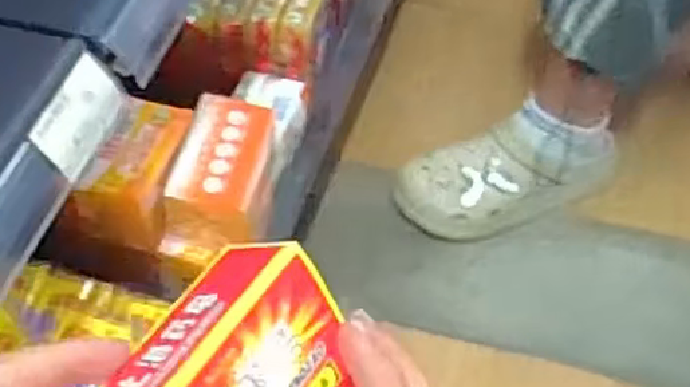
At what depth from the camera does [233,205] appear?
0.760 m

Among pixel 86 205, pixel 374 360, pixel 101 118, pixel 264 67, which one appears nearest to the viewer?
pixel 374 360

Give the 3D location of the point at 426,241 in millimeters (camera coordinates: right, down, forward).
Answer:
(88, 52, 1038)

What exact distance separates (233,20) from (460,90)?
407 millimetres

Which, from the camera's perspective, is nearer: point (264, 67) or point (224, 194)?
point (224, 194)

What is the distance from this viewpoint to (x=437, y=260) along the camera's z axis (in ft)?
3.357

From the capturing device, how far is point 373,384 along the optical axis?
0.874ft

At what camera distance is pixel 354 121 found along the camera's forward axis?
44.83 inches

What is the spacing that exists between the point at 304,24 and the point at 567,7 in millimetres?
246

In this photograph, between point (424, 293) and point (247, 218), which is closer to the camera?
point (247, 218)

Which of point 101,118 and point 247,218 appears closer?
point 101,118

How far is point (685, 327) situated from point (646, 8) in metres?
0.344

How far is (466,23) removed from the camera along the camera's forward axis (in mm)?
1293

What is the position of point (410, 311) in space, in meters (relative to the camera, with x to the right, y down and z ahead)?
(0.067, 0.122, 0.998)

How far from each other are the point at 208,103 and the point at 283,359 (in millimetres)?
557

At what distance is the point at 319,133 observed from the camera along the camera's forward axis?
1.017m

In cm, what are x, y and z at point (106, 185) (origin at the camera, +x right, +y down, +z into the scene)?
(-19.9, -0.6, 75.9)

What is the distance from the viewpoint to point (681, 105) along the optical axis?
1190 millimetres

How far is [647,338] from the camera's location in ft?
3.212

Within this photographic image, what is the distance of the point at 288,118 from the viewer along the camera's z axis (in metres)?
0.912

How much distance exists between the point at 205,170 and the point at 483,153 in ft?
1.234

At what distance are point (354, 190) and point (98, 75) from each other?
1.695 ft

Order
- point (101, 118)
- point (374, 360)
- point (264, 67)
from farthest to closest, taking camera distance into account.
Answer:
point (264, 67)
point (101, 118)
point (374, 360)
